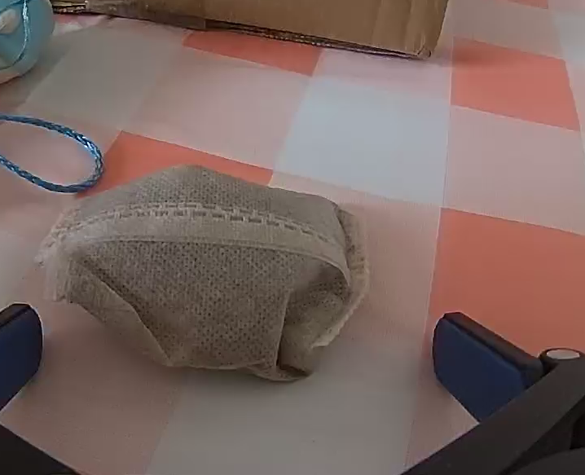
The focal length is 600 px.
Which has the lower depth value, pixel [320, 84] or pixel [316, 350]?
Closer: pixel [316, 350]
need distance pixel [316, 350] to pixel [549, 266]
A rough figure will do.
My estimate is 8 cm.
I need to know: is pixel [164, 367] nearer the camera than pixel [409, 111] is? Yes or no?
yes
